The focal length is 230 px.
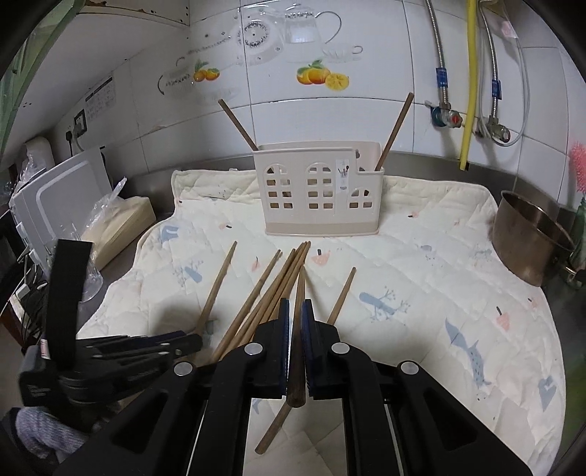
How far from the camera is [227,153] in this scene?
464 millimetres

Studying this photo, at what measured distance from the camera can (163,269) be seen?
1.076ft

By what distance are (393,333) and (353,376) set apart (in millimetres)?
171

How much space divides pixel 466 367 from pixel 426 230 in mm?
263

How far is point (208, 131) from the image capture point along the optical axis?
1.426 ft

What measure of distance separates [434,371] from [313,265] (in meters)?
0.204

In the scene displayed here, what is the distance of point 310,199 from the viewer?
33.2 cm

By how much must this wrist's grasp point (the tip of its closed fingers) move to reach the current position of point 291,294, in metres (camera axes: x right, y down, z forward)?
(-0.002, 0.018, 0.139)

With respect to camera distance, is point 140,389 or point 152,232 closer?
point 140,389

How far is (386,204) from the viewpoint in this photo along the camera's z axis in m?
0.415

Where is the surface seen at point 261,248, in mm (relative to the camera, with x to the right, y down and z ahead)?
(-49, 0, 352)

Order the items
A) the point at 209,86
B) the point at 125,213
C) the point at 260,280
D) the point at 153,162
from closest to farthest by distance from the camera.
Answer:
the point at 260,280
the point at 209,86
the point at 125,213
the point at 153,162

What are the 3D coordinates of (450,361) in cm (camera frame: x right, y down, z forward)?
(15.6, 11.2, 16.2)

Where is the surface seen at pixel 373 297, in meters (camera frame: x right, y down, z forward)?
(0.096, 0.057, 0.250)

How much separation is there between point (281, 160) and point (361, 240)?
0.172 metres

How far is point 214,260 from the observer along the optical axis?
1.108ft

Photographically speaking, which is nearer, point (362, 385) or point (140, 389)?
point (362, 385)

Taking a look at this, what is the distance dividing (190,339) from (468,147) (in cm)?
58.1

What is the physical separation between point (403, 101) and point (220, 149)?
1.339 feet

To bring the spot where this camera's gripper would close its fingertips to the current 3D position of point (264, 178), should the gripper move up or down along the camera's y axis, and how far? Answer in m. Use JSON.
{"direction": "up", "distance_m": 0.143}

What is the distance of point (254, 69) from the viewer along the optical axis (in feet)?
1.121

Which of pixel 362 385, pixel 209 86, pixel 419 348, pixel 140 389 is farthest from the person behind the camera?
pixel 209 86

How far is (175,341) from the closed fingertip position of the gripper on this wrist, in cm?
12.2

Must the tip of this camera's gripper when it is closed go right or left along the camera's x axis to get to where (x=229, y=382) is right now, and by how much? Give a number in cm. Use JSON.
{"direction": "left", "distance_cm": 2.1}

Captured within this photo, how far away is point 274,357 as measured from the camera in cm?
7.7

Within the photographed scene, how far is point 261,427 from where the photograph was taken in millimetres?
141

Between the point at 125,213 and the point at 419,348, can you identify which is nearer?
the point at 419,348
